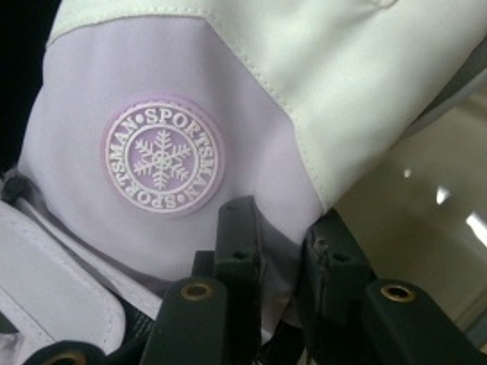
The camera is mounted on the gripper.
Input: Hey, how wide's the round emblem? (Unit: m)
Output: 0.028
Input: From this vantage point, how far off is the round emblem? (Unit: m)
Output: 0.094
